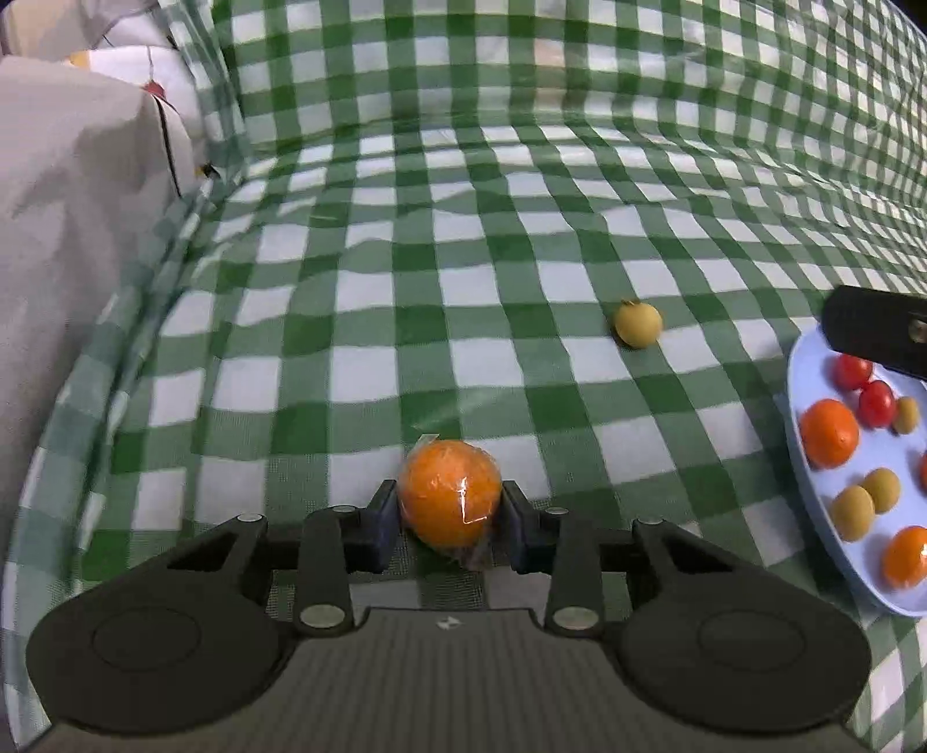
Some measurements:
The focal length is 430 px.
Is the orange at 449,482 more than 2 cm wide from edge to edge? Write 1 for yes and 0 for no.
1

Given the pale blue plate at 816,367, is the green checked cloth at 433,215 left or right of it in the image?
left

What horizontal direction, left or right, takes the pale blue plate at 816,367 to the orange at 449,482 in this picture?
left

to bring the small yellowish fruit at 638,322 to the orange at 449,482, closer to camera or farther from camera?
closer

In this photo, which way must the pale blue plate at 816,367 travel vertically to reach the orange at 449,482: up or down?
down

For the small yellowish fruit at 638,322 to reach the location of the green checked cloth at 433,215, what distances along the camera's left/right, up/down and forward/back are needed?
11.6 cm to the left, then 8.6 cm up, then 6.8 cm forward

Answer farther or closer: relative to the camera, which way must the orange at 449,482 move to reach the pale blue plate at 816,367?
farther

